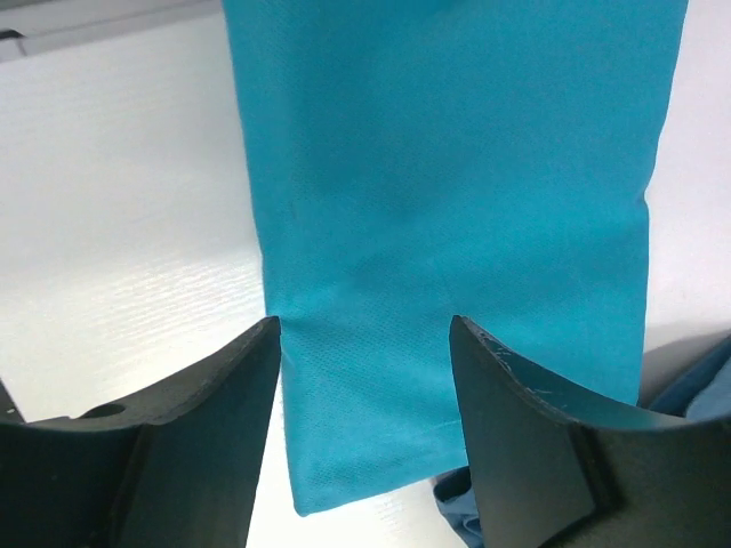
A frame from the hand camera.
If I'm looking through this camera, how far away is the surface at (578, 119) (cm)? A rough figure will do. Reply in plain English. I'd estimate 21 cm.
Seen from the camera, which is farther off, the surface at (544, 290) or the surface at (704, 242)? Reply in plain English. The surface at (704, 242) is the farther one.
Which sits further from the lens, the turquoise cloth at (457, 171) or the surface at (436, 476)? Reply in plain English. Farther: the surface at (436, 476)
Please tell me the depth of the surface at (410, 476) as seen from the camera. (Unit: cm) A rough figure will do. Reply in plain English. The camera is 23 cm from the surface at (410, 476).
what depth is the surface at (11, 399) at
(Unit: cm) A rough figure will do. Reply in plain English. Close to 19 cm.
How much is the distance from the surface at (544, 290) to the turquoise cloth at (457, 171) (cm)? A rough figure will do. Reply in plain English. About 8 cm.
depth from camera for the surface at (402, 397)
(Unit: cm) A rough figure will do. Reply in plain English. The camera is 22 cm from the surface at (402, 397).
